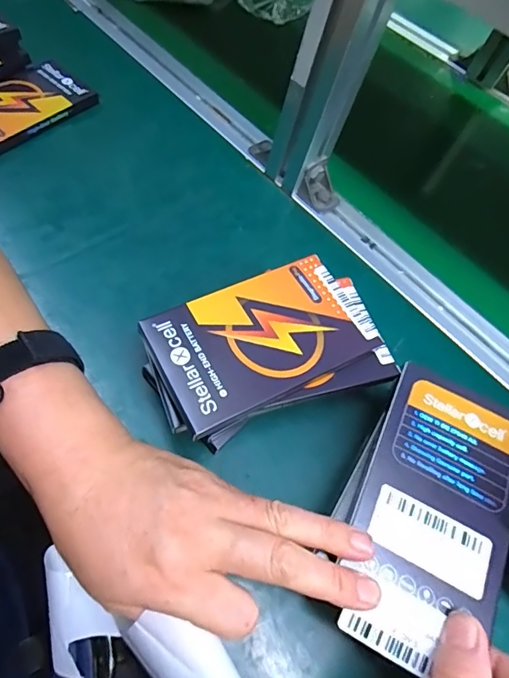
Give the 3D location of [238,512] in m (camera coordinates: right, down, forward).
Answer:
(-0.009, 0.086, 0.230)

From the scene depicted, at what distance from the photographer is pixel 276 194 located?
1.409ft

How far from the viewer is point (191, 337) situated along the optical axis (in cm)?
26.6

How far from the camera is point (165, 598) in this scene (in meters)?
0.21

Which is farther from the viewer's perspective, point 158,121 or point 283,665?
point 158,121

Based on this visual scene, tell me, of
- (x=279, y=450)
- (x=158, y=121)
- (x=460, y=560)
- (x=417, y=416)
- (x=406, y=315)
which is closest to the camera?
(x=460, y=560)

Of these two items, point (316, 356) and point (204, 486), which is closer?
point (204, 486)

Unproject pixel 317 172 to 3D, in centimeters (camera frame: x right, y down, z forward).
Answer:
(5.6, -15.4, 41.3)

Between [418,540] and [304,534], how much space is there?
6.6cm

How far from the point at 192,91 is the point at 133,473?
16.97 inches

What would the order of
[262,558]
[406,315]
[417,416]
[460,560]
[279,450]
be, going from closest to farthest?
[262,558] < [460,560] < [417,416] < [279,450] < [406,315]

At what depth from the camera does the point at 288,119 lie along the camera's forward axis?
1.248 feet

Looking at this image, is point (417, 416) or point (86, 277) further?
point (86, 277)

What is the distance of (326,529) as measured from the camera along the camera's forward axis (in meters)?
0.24

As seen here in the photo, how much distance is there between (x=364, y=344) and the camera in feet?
0.95

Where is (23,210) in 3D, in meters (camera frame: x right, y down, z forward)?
(-0.203, -0.113, 0.362)

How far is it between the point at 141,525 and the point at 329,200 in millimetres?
330

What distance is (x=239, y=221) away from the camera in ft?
1.33

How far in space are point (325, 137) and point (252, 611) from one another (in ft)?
1.16

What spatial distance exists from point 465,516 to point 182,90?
468 mm

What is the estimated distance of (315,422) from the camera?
335 millimetres

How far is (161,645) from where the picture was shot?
0.758ft

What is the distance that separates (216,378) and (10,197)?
0.27 m
